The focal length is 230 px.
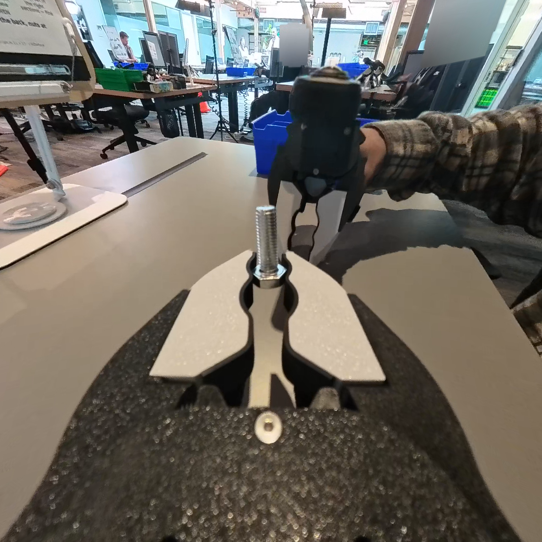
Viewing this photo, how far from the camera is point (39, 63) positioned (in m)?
0.284

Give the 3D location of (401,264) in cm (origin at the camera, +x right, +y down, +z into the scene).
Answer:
(17.8, -0.8, 31.1)

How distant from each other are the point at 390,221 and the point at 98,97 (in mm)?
2809

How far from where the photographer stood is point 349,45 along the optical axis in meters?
4.867

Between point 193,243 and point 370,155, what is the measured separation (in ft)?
0.819

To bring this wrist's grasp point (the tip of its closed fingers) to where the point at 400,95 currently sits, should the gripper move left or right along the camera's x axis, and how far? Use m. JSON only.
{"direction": "right", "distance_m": 0.872}

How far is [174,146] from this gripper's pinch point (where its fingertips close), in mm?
701

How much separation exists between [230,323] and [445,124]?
346 millimetres

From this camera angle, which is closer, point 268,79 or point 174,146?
point 174,146

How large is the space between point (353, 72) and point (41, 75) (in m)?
2.579

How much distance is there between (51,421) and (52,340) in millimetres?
74

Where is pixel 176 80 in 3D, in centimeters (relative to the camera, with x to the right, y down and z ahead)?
(-87.7, -176.3, 210.6)

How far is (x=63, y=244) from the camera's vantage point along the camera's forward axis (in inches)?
11.98

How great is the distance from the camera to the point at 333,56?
13.371 ft

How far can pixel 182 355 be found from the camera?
0.068 m

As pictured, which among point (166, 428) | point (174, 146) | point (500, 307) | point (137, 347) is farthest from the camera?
point (174, 146)

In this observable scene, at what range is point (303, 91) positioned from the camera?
14.1cm

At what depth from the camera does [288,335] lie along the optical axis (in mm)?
76

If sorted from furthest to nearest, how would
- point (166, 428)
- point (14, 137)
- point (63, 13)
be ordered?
1. point (14, 137)
2. point (63, 13)
3. point (166, 428)

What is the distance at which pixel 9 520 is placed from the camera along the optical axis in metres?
0.124

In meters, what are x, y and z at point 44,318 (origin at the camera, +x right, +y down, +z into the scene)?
(-0.219, 0.046, 0.220)

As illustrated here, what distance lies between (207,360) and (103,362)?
18.2 cm

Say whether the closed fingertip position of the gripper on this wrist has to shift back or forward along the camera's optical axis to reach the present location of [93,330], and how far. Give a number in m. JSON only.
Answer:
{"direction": "forward", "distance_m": 0.069}

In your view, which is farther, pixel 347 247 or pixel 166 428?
pixel 347 247

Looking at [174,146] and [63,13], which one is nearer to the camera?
[63,13]

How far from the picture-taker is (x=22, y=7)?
264 millimetres

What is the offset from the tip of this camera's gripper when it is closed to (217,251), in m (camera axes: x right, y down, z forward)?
(-0.072, -0.018, 0.169)
